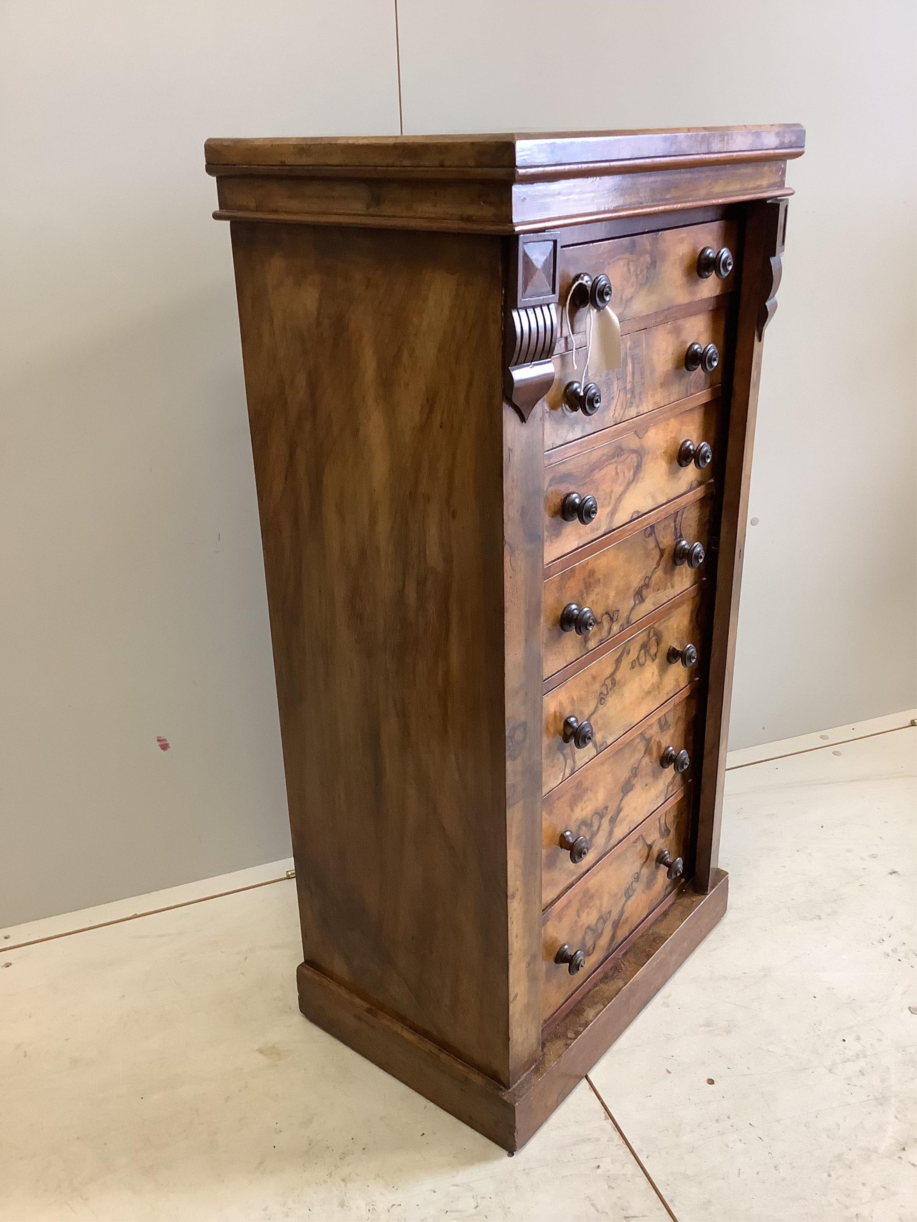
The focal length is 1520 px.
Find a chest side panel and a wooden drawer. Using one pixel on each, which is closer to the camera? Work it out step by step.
Chest side panel: pixel (387, 609), depth: about 165.8 cm
Wooden drawer: pixel (613, 901), depth: about 194.1 cm
Comparison: 165.8 < 194.1
Closer to the camera: chest side panel
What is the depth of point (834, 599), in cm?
257.7
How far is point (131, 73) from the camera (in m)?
1.830
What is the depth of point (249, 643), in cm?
216.4
